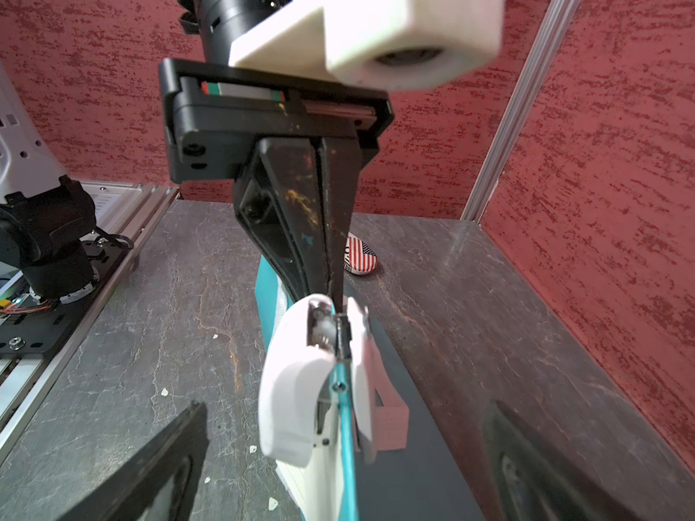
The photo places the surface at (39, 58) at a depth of 48.2 centimeters.
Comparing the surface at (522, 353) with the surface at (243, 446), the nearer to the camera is the surface at (243, 446).
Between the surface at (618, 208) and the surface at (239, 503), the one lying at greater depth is the surface at (618, 208).
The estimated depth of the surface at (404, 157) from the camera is 68.2 centimeters.
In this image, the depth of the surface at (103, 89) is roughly 52.1 centimeters.
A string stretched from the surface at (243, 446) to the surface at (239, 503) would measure 4.4 centimeters.
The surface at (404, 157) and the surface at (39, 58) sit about 69.7 centimeters from each other.
